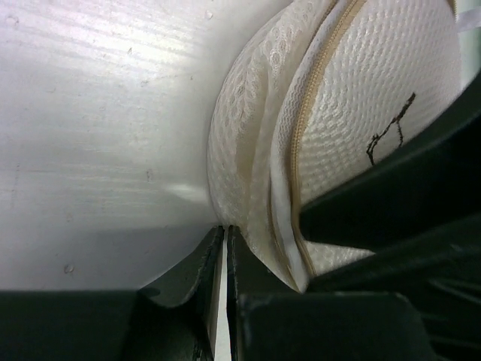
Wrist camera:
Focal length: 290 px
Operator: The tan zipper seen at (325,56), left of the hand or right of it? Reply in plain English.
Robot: To line up with the tan zipper seen at (325,56), the gripper must shift right.
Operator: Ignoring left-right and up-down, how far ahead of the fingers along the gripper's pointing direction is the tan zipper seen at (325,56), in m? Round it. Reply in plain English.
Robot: Measured along the approach axis, the fingertips are short of the tan zipper seen at (325,56) by 0.04 metres.
